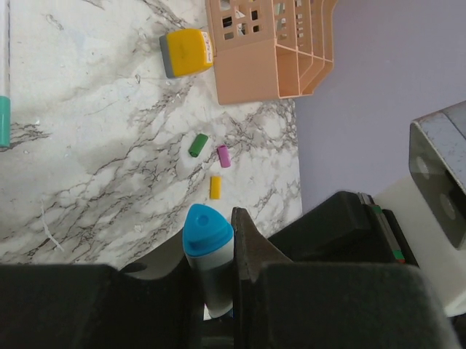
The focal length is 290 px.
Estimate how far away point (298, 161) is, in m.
0.72
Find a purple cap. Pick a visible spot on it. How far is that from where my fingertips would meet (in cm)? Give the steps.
Where the fingertips would meet: pixel (221, 213), depth ≈ 14.9 cm
Purple cap: pixel (226, 163), depth ≈ 39.8 cm
Ahead = object depth − fingertip depth = 39.8 − 14.9 = 24.9 cm
Right of the fingertips ≈ -0.6 cm
Down from the fingertips ≈ -4.0 cm
Total distance = √(ahead² + right² + down²) = √(24.9² + (-0.6)² + (-4.0)²) = 25.2 cm
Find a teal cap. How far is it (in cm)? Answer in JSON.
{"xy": [5, 105], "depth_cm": 17.4}
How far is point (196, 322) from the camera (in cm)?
8.7
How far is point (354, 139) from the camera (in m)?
0.65
